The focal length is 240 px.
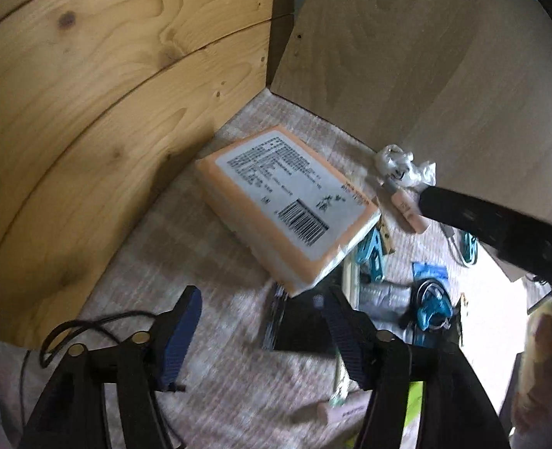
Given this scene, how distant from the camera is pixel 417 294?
0.633 feet

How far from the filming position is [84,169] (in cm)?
9.7

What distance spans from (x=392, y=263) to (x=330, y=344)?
0.104 meters

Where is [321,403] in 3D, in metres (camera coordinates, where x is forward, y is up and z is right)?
(0.146, -0.140, 0.038)

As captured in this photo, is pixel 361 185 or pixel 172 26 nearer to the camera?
pixel 172 26

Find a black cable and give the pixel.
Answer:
(74,332)

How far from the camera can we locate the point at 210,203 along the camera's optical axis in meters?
0.177

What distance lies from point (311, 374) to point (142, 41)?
24.9 cm

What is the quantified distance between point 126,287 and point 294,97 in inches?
9.58

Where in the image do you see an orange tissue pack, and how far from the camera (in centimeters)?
(286,208), 14.4 centimeters

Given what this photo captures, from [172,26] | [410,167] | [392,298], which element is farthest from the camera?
[410,167]

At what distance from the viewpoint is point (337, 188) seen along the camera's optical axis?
15.9 centimetres

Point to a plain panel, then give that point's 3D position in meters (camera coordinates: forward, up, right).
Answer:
(422,61), at (0.151, 0.150, 0.140)

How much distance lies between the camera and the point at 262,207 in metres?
0.140

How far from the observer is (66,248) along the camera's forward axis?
103 millimetres

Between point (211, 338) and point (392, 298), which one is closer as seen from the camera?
point (211, 338)

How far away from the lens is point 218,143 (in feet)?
0.692

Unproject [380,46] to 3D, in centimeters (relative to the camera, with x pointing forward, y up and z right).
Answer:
(15.9, 16.4, 10.0)

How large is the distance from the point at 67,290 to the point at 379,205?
0.939 feet

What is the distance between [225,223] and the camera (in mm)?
182
